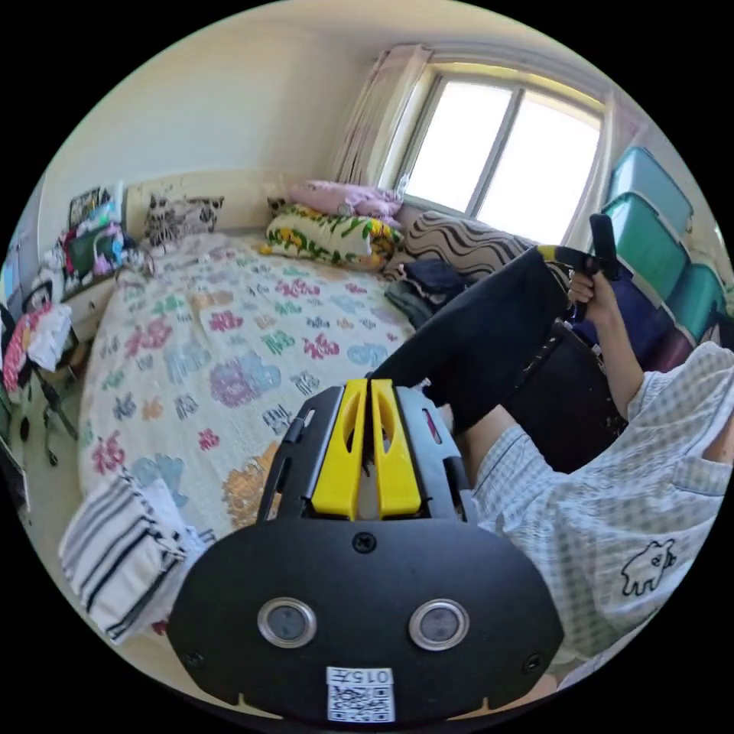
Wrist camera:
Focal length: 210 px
the surface at column 303, row 286 camera distance ... 100.9cm.
nearer of the surface at column 407, row 212 and the surface at column 362, row 193 ... The surface at column 362, row 193.
more distant of the surface at column 381, row 284 / the surface at column 445, row 277 ... The surface at column 381, row 284.
